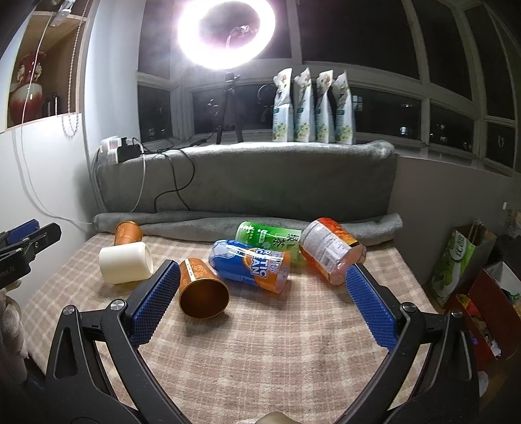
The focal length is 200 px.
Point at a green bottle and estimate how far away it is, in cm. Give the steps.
Pixel: (256, 234)
Opposite edges: (235, 236), (298, 246)
Size in pixels = √((298 - 235)² + (246 - 236)²) = 64 px
Actual size ≈ 11.5 cm
Depth = focal length · actual size / size in pixels = 200 · 11.5 / 64 = 35.9 cm
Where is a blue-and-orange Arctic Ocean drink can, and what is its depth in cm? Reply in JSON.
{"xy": [236, 261], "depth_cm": 29.5}
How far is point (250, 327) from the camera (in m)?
0.24
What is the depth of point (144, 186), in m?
0.47
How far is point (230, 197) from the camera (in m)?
0.45
